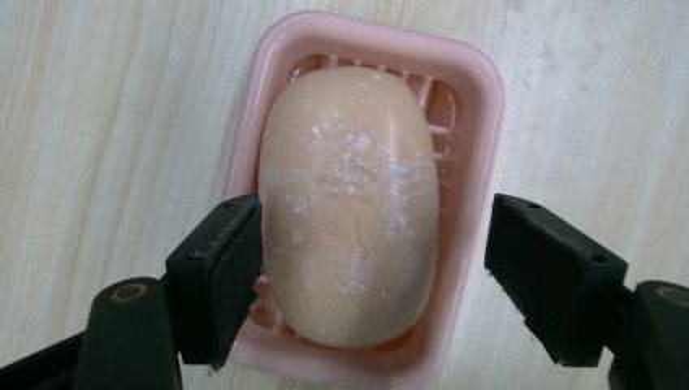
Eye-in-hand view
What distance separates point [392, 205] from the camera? About 10.4 centimeters.
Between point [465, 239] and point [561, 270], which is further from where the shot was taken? Point [465, 239].
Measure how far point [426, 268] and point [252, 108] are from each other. About 7.8 centimeters.
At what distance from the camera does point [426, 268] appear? About 10.9 centimeters.
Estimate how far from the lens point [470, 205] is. About 11.7 centimeters.
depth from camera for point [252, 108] About 11.9 centimeters.
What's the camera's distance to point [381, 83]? About 11.0 centimeters.
